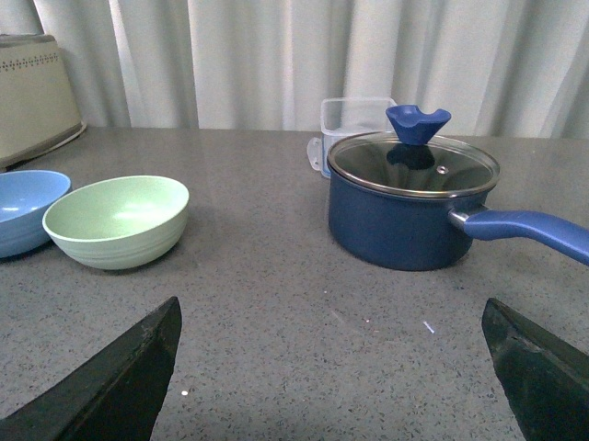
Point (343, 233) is 2.2 cm above the tabletop.
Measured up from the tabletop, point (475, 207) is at 7.4 cm.
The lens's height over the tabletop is 22.8 cm.
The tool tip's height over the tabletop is 15.7 cm.
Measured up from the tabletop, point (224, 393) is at 0.0 cm.
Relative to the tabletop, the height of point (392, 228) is 5.0 cm.
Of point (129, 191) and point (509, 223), point (509, 223) is higher.
